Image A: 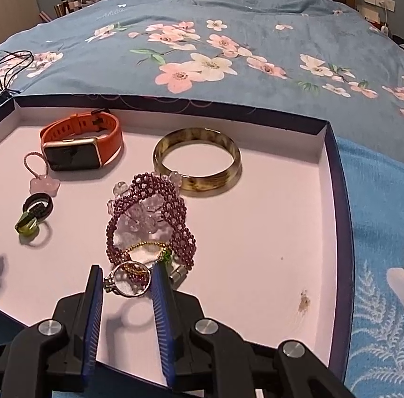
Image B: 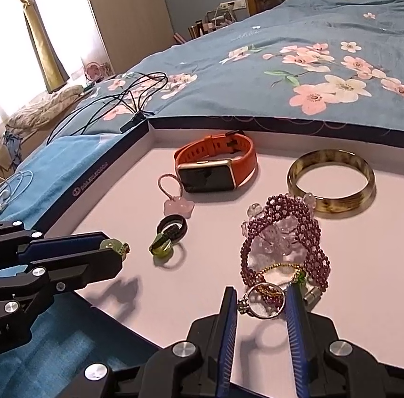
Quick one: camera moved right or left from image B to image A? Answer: right
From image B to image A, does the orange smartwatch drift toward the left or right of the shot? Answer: left
